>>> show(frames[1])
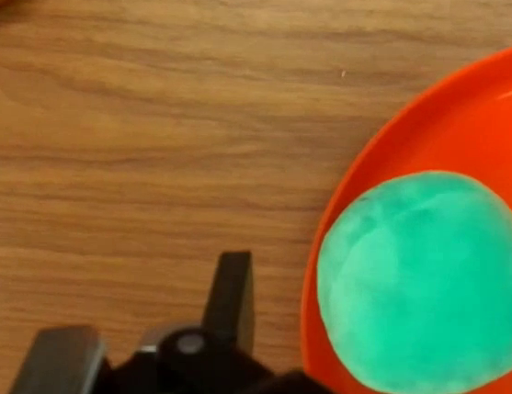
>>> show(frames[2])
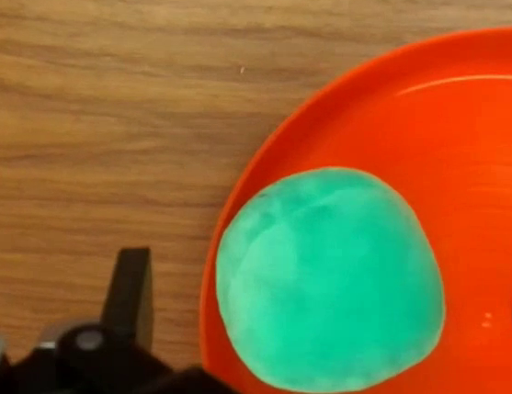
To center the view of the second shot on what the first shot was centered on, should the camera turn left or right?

left

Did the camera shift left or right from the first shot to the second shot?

right

